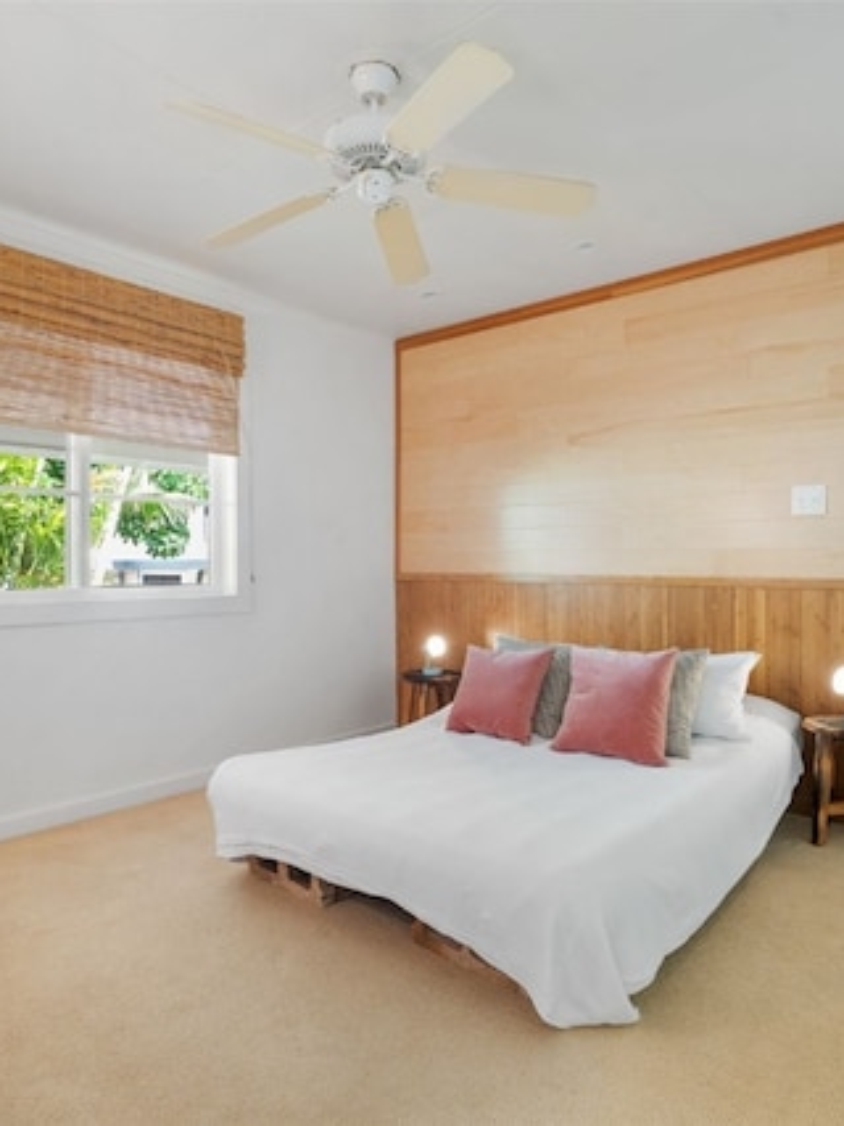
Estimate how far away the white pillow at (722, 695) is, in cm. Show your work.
Edge pixels: (734, 651), (714, 738)
Actual size: about 36.7 cm
Size in the image = sqrt((734 - 714)^2 + (738 - 651)^2) = 89 px
Focal length: about 800 px
Depth = focal length * actual size / size in the image = 800 * 36.7 / 89 = 329.9 cm
